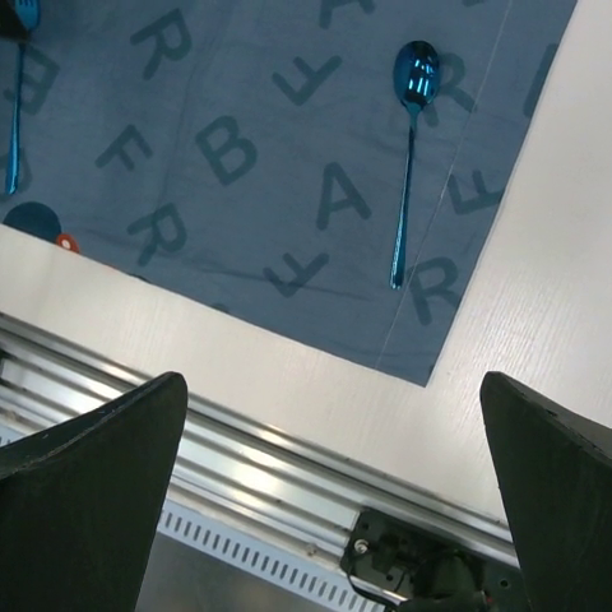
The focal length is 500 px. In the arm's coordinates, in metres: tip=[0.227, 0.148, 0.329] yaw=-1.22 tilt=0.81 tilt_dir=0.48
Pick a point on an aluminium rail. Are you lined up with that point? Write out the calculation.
Aluminium rail: pixel (255, 448)
Spot straight below the gripper: (382, 307)
Gap right in the image ≈ -0.125 m
Gap up in the image ≈ -0.144 m
Image right, in the arm's axes = (cos(yaw), sin(yaw)) = (cos(-1.22), sin(-1.22)) = (0.344, -0.939)
Image up, in the arm's axes = (-sin(yaw), cos(yaw)) = (0.939, 0.344)
Move = gap right * image right + gap up * image up = -0.125 * (0.344, -0.939) + (-0.144) * (0.939, 0.344) = (-0.178, 0.068) m
Goal = tip + move = (0.227, 0.148) + (-0.178, 0.068) = (0.049, 0.216) m
Length of the move = sqrt((-0.178)^2 + 0.068^2) = 0.191 m
Lined up (within 0.02 m)? 0.191 >= 0.02, so no
